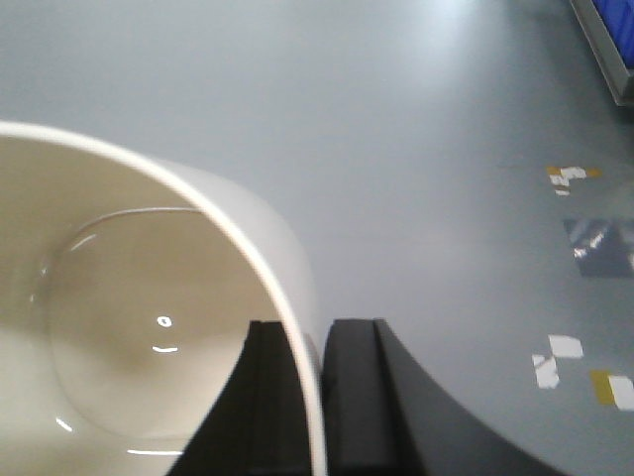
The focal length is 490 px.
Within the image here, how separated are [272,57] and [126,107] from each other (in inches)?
22.38

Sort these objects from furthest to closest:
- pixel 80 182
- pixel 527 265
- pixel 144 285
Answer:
1. pixel 527 265
2. pixel 144 285
3. pixel 80 182

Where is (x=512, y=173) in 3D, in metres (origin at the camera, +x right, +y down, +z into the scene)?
(0.557, -0.135, 1.415)

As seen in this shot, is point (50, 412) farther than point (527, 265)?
No

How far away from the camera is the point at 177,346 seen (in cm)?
16.4

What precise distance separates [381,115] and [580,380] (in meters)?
0.954

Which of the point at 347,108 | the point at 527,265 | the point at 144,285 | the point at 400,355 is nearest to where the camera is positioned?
the point at 400,355

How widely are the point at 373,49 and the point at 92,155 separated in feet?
6.181

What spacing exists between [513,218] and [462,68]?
0.686m

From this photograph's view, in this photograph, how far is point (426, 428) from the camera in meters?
0.072

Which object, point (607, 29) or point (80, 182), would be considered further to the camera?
point (607, 29)

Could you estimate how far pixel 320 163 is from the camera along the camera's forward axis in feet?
4.909

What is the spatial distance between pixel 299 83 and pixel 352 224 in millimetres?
672

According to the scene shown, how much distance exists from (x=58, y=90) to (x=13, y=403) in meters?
1.122

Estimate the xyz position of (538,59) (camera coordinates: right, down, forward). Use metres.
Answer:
(0.776, -0.567, 1.749)

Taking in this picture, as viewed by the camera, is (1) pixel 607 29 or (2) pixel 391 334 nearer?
(2) pixel 391 334

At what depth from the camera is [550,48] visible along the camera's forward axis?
5.864 feet

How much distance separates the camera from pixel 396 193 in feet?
4.581

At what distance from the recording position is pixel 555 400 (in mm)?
1016

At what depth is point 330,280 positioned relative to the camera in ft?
4.029

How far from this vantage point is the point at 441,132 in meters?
1.545

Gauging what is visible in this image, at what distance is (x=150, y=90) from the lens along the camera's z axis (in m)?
1.795

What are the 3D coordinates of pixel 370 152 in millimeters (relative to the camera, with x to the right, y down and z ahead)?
(164, -209, 1512)
